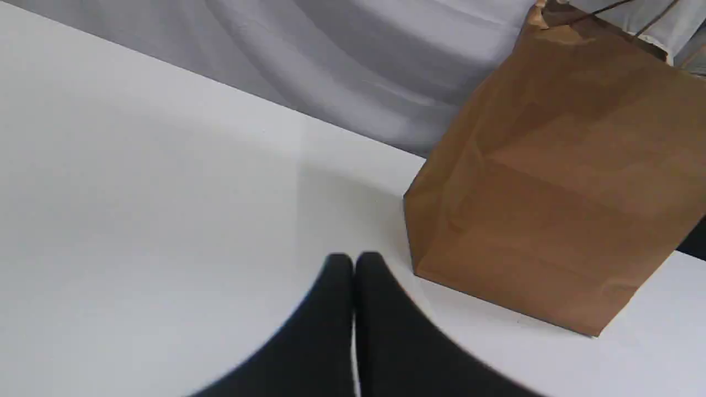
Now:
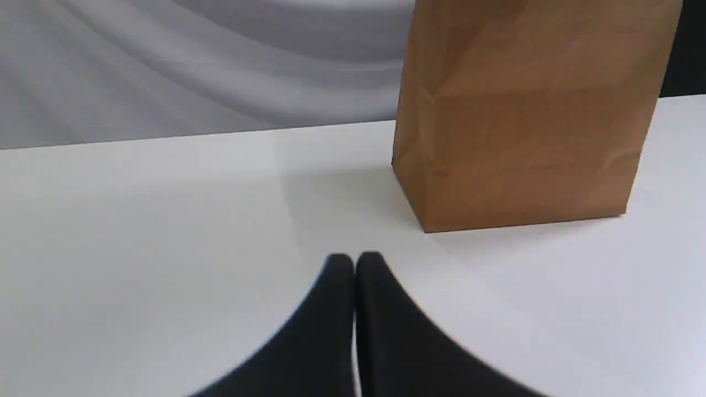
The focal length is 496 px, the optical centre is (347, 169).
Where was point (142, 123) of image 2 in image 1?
[176, 52]
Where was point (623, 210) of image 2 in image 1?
[597, 334]
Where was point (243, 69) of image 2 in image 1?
[293, 46]
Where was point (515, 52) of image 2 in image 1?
[575, 151]
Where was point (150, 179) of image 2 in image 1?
[179, 110]
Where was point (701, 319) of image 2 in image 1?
out of view
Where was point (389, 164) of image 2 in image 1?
[401, 195]
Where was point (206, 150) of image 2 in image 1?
[239, 106]
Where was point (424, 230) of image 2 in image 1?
[414, 272]
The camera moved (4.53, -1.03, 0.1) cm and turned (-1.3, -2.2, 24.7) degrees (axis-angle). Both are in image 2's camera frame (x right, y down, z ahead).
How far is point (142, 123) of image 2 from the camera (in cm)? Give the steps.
Same point in image 1: (176, 52)
Lens distortion: small
Without the rotation = (176, 52) rotated by (1.3, 2.2, -24.7) degrees = (161, 120)
Shift in x = 161 − 142 = 19 px
Pixels from centre = 161 − 347 = -186 px
Depth = (focal length × move right − pixels from centre × move ahead) ÷ shift = (496 × 4.53 − (-186) × 0.1) ÷ 19 = (2246.88 − (-18.6)) ÷ 19 = 2265.48 ÷ 19 = 119.2 cm
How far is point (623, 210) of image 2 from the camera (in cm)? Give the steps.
Same point in image 1: (597, 334)
Lens distortion: small
Without the rotation = (597, 334) rotated by (1.3, 2.2, -24.7) degrees = (665, 200)
Shift in x = 665 − 623 = 42 px
Pixels from centre = 665 − 347 = 318 px
Depth = (focal length × move right − pixels from centre × move ahead) ÷ shift = (496 × 4.53 − 318 × 0.1) ÷ 42 = (2246.88 − 31.8) ÷ 42 = 2215.08 ÷ 42 = 52.7 cm
